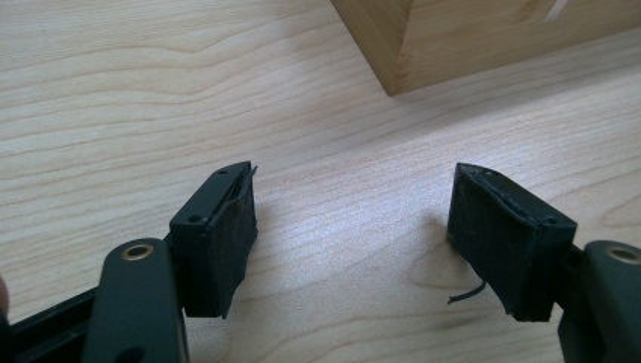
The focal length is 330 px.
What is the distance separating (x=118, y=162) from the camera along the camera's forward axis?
0.12 meters

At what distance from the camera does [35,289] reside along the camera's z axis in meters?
0.10

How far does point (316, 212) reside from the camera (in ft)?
0.35

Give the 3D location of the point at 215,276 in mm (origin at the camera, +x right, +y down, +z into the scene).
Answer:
(-21, 19, 65)

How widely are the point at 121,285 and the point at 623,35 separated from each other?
21.1 centimetres

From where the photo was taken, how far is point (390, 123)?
12.4 centimetres

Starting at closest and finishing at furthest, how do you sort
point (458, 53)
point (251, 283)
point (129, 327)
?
point (129, 327) < point (251, 283) < point (458, 53)

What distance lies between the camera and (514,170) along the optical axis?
11.5 centimetres

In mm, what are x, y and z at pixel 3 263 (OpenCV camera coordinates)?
(-96, 25, 99)

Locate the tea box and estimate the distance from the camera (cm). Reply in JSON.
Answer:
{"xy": [422, 46], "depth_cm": 11.3}

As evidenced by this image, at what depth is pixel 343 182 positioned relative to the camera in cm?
11.2

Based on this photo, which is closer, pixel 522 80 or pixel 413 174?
pixel 413 174

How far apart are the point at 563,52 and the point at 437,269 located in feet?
0.39

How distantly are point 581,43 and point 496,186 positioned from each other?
4.76 inches

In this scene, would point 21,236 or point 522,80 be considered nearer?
point 21,236

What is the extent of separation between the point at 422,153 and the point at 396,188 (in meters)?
0.02

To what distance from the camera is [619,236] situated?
4.06 inches

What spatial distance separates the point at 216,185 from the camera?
0.08 metres
